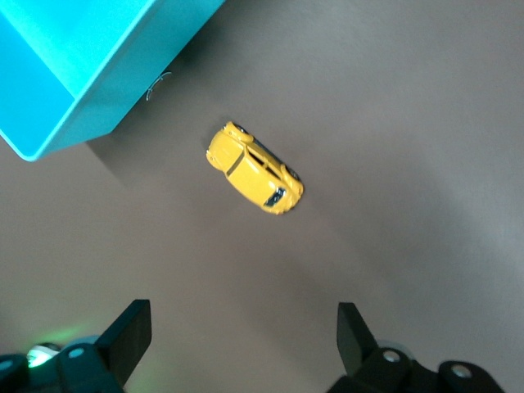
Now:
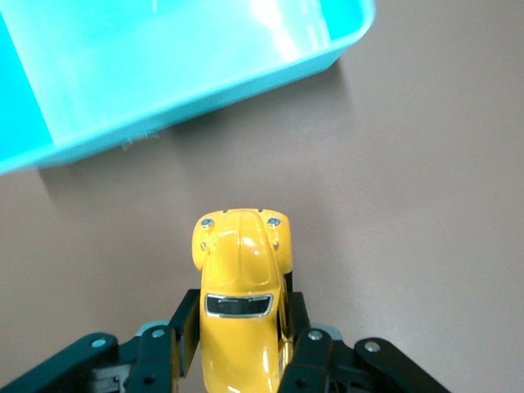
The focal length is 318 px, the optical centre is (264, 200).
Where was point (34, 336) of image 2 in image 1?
[150, 294]
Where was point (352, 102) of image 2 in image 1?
out of view
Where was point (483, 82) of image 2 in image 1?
out of view
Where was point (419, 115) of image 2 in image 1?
out of view
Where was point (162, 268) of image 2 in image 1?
[225, 199]
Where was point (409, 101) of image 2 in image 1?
out of view
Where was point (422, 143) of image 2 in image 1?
out of view
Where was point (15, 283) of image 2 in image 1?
[119, 254]
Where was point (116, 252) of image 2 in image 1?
[181, 199]
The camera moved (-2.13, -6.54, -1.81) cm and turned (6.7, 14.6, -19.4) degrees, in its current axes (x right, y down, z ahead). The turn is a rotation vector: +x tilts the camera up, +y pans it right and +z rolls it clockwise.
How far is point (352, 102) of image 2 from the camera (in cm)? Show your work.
Match in image 1: out of view, so can't triangulate
Depth ≈ 30.6 cm
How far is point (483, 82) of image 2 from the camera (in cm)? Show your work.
Match in image 1: out of view, so can't triangulate
Depth ≈ 29.4 cm
